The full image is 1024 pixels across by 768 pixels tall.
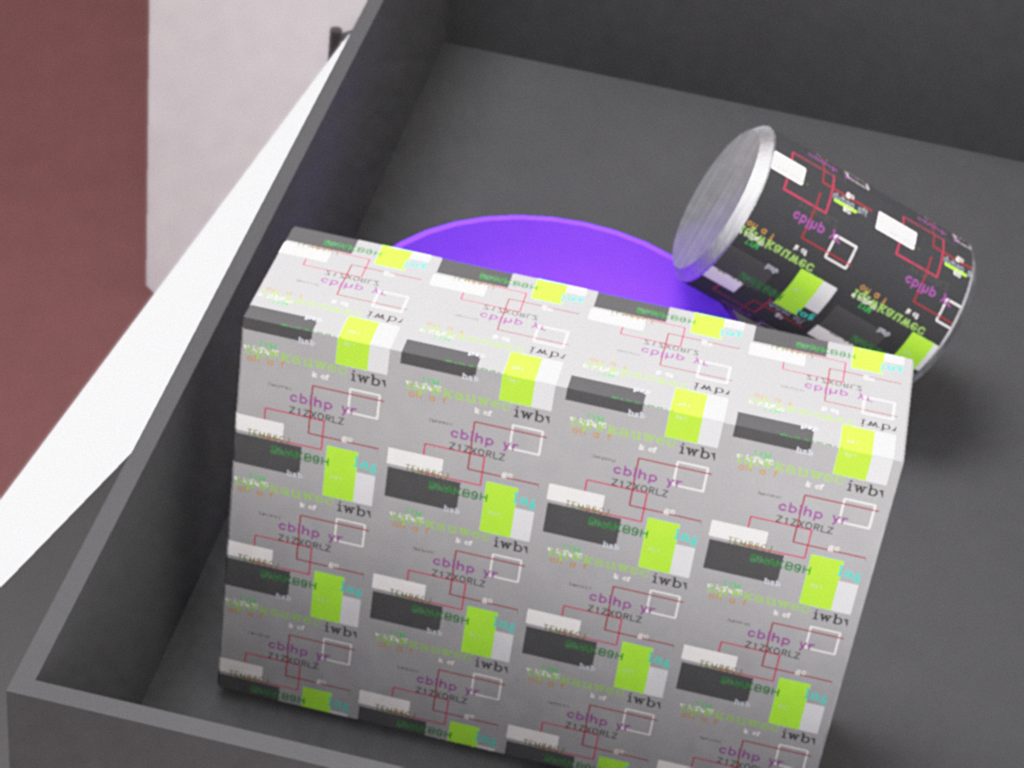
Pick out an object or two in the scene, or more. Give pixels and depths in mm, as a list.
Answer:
- can (822, 253): 952 mm

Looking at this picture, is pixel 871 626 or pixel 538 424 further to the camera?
pixel 871 626

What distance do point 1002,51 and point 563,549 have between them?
0.49m

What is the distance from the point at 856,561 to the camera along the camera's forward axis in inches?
30.29

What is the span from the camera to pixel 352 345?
76.2 centimetres

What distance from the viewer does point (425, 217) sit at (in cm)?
110.5

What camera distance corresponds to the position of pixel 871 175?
3.851ft

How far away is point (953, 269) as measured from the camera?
971 mm

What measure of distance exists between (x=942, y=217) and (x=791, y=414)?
423 millimetres

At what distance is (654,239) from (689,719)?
0.34 meters

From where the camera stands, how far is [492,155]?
3.775 feet

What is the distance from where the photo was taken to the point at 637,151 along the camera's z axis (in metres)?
1.17

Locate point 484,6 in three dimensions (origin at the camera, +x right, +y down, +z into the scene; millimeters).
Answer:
(-14, -195, 1208)

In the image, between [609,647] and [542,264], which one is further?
[542,264]

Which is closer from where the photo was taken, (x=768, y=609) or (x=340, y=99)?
(x=768, y=609)

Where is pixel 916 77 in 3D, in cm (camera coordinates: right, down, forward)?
(20.5, -15.5, 118.1)

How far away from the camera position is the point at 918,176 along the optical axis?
1.18m

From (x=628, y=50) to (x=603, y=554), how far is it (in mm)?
478
